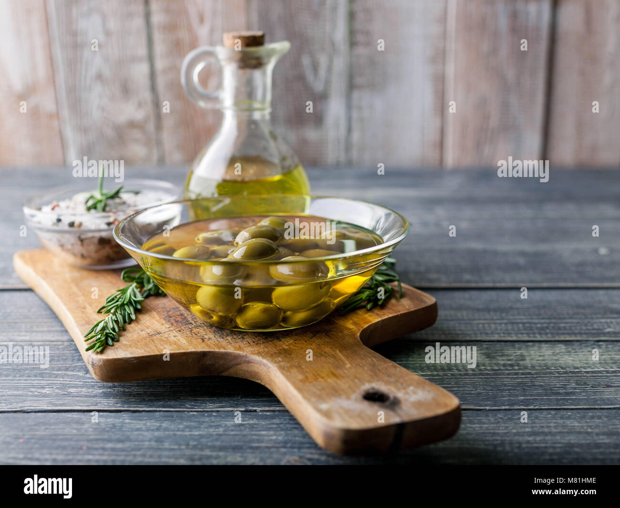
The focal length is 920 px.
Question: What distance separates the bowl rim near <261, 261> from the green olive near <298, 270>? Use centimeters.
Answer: 1.9 centimeters

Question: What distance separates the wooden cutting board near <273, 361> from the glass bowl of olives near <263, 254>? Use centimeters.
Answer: 5.6 centimeters

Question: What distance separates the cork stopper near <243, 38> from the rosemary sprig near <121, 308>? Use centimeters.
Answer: 19.3 centimeters

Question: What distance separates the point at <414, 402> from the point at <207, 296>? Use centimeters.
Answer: 11.5 centimeters

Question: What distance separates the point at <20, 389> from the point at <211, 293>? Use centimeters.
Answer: 10.7 centimeters

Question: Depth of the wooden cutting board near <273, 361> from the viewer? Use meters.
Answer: 0.438 meters

